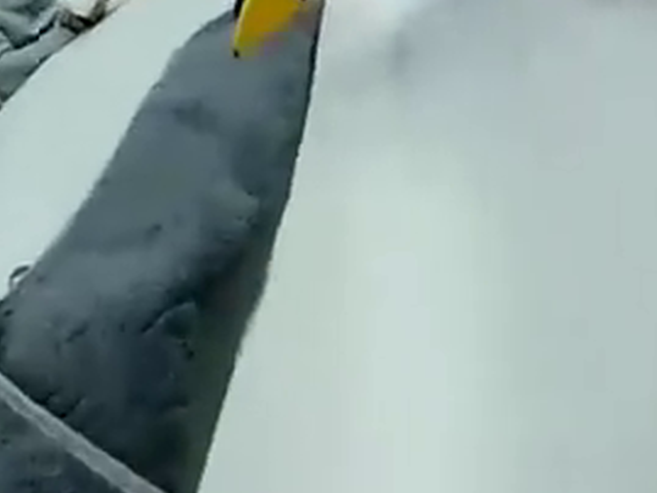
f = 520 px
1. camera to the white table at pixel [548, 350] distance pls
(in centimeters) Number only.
15.0
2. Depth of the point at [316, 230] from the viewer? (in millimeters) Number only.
232
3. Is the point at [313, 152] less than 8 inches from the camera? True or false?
false
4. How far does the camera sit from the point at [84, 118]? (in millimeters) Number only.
542
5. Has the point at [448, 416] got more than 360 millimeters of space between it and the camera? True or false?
false
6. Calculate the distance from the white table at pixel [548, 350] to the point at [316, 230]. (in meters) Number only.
0.117
